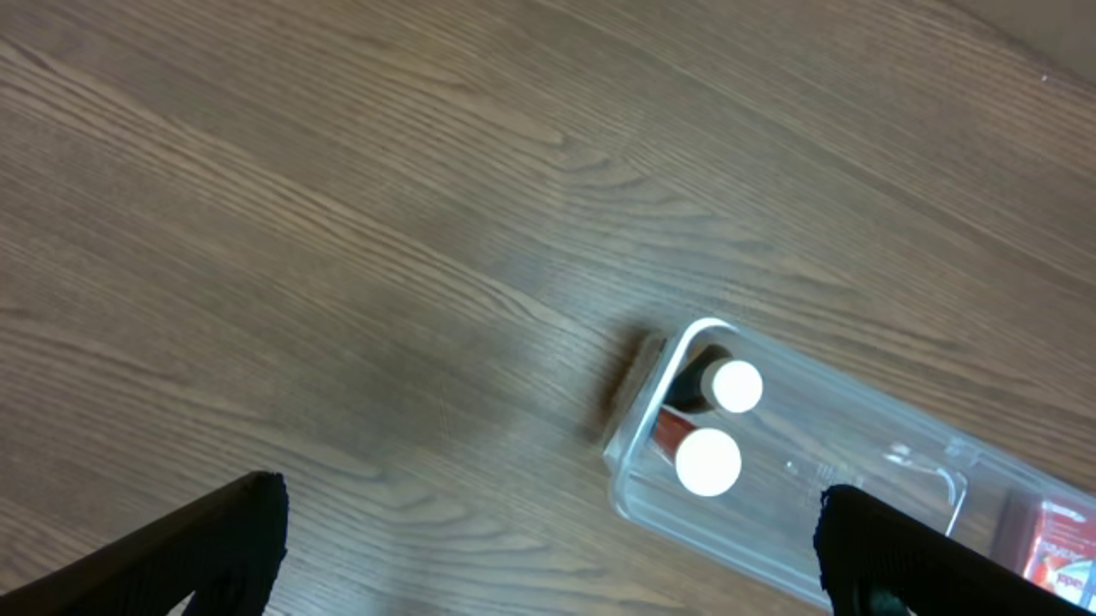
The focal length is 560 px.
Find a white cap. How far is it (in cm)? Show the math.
Location: (709, 456)
Edges: (708, 428), (708, 495)
Size in pixels = 495 - 428 = 67 px
Physical size ~ 3.4 cm
Distance from the camera = focal length * physical size / size in pixels = 560 * 3.4 / 67 = 28.4 cm
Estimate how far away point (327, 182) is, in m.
0.401
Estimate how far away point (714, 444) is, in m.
0.284
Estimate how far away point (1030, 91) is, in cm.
46.8
